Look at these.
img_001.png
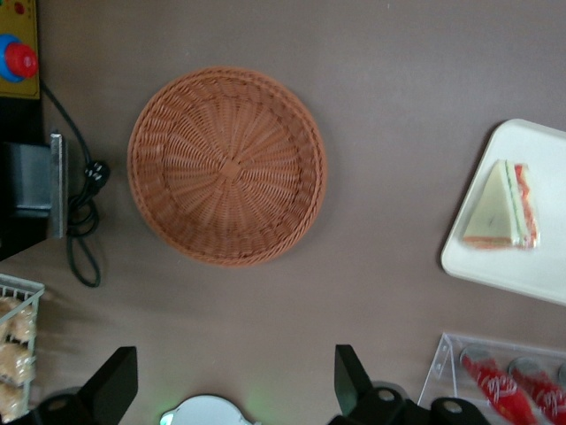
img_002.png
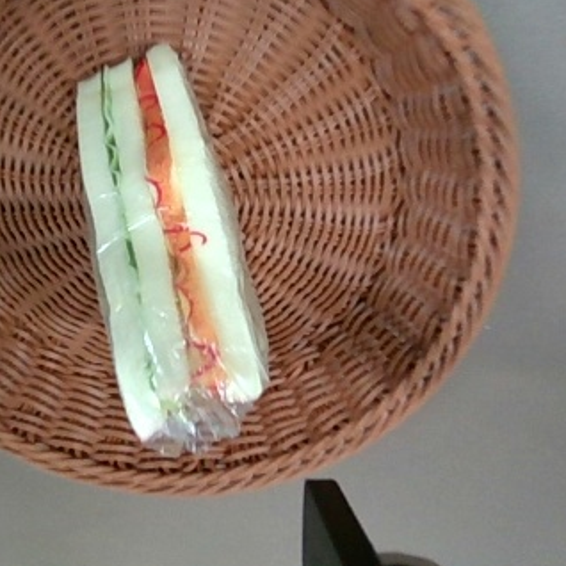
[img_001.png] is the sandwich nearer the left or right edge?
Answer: right
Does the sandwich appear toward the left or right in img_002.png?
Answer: left
